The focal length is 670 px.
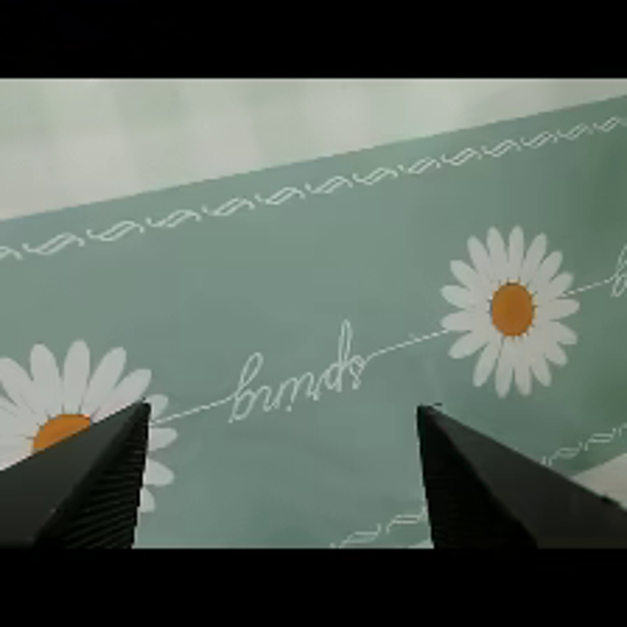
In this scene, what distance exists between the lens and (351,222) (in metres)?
0.44

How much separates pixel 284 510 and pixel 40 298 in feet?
0.64

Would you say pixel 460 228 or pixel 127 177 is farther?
pixel 460 228

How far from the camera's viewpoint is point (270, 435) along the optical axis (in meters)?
0.42

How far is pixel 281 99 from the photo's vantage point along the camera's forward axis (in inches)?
16.77

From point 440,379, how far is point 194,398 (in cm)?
17.3

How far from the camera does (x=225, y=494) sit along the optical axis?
407 millimetres

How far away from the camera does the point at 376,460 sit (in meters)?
0.45

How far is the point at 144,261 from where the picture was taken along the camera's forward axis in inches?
15.50

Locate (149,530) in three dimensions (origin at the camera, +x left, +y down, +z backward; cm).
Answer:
(8.3, 12.0, -39.0)

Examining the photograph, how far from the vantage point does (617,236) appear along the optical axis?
525 millimetres

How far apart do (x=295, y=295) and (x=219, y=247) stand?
0.186ft

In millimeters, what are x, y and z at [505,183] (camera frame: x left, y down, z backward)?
(-154, -102, -487)

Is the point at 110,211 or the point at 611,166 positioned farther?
the point at 611,166

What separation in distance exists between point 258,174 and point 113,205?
9.2 centimetres

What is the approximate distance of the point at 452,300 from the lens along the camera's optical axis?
0.47m

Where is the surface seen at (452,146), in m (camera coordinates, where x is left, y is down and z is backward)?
(-0.112, -0.125, -0.471)

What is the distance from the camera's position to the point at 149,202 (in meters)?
0.40

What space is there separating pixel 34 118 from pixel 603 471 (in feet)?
1.53

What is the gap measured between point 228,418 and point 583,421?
10.98 inches

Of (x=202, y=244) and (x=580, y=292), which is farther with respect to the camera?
(x=580, y=292)
